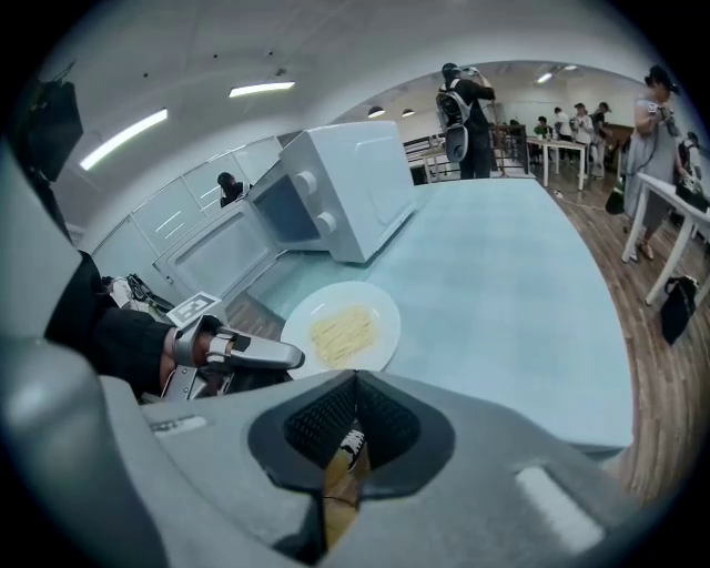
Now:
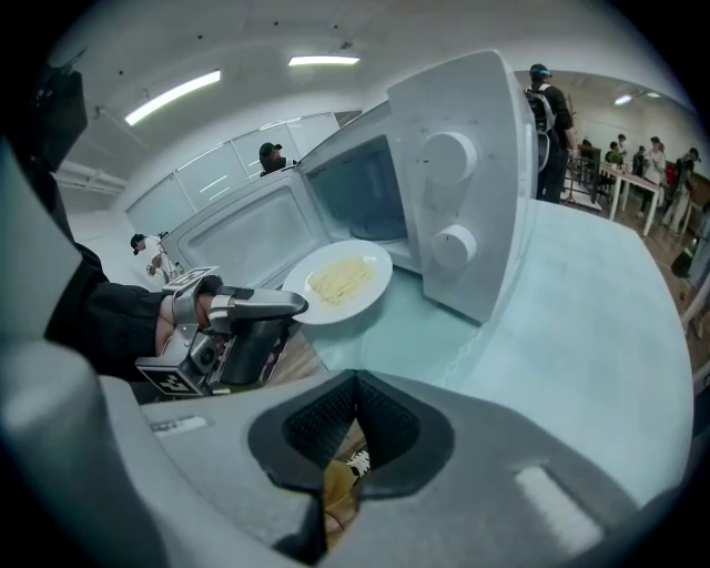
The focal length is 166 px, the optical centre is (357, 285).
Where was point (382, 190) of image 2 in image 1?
hidden
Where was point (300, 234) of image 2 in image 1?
[255, 247]
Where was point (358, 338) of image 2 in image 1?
[297, 297]
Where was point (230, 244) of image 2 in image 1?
[204, 261]
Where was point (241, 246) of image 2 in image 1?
[212, 262]
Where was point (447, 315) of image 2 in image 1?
[349, 270]
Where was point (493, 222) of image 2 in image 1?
[333, 206]
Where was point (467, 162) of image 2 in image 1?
[308, 185]
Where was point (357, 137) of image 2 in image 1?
[276, 177]
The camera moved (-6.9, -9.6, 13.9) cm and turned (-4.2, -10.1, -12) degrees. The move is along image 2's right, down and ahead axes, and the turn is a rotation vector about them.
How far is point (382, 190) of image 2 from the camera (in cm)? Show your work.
Same point in image 1: hidden, so can't triangulate
Depth by eye ≈ 50.0 cm
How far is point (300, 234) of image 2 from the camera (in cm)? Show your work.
Same point in image 1: (255, 247)
Lens distortion: too large to triangulate
Depth by eye ≈ 41.3 cm
